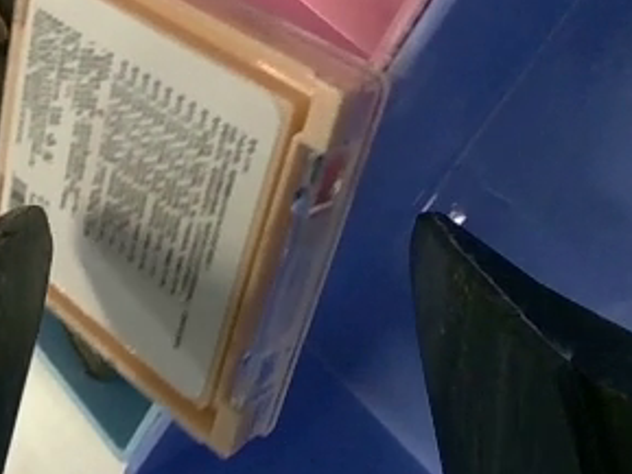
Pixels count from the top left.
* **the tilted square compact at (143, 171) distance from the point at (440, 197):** 86 mm
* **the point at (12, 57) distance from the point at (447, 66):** 78 mm
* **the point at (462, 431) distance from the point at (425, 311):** 27 mm
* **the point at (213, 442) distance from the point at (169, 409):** 10 mm
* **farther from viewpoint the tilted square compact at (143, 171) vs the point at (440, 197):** the point at (440, 197)
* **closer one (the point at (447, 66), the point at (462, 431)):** the point at (462, 431)
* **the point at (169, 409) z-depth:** 152 mm
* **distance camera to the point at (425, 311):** 139 mm
